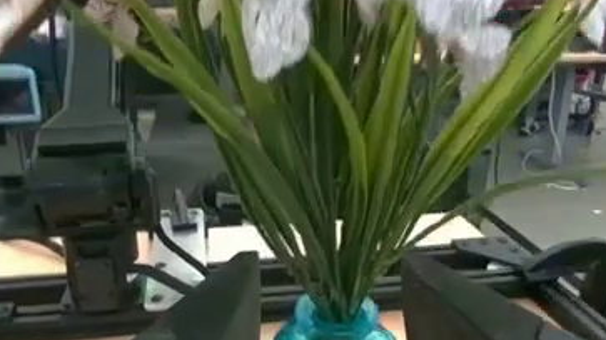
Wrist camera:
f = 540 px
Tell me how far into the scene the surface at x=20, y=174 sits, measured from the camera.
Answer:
about 2394 mm
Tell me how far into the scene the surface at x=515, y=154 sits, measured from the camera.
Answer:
about 3586 mm
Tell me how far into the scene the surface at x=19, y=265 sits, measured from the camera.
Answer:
about 500 mm
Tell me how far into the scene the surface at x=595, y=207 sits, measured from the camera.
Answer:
about 2823 mm
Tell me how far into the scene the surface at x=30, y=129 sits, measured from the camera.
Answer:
about 2271 mm
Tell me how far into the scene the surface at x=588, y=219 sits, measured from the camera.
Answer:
about 2685 mm
